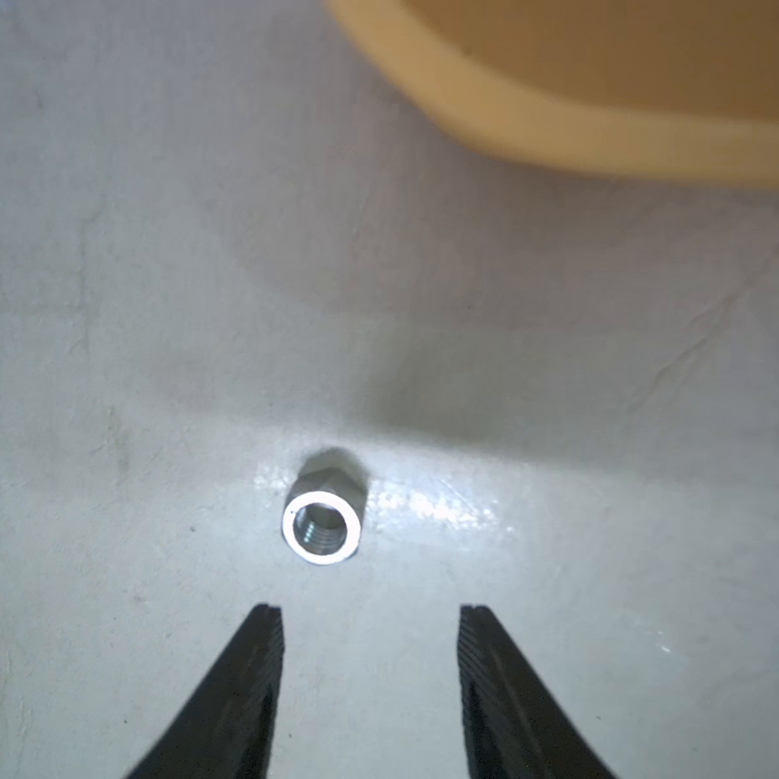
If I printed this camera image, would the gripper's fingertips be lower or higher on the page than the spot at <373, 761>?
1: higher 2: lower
1: higher
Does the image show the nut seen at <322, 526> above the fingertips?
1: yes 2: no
1: yes
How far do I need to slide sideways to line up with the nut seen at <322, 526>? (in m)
Left by 0.016 m
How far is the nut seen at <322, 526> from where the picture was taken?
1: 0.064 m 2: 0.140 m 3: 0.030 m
2: 0.140 m
